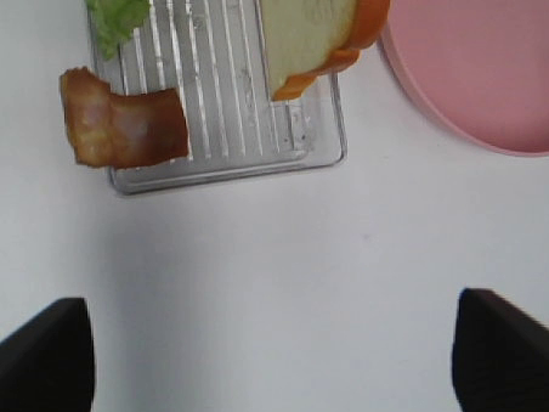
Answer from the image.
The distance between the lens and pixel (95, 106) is 27.9 cm.
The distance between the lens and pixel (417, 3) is 40.2 cm.
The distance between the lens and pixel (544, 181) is 43.5 cm.
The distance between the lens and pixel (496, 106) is 41.9 cm.
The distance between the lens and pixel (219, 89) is 36.9 cm.
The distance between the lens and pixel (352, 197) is 39.4 cm.
